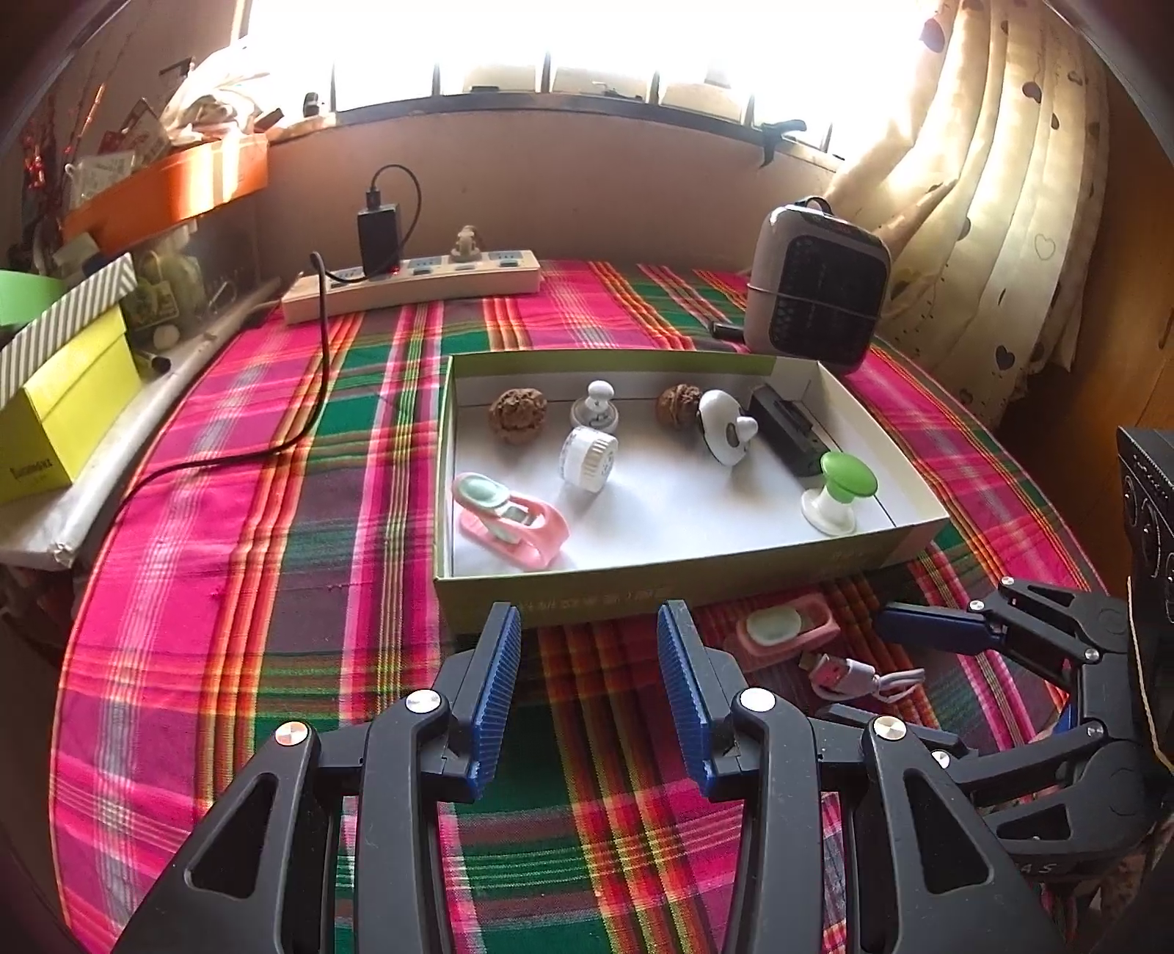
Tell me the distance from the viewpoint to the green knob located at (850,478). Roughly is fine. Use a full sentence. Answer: The green knob located at (850,478) sits 191 mm from the camera.
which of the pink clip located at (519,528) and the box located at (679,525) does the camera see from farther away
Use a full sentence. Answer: Checking the pink clip located at (519,528) against the box located at (679,525), the farther from the camera turns out to be the box.
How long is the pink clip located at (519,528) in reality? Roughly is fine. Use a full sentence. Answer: In the real world, the longest dimension of the pink clip located at (519,528) is about 47 mm.
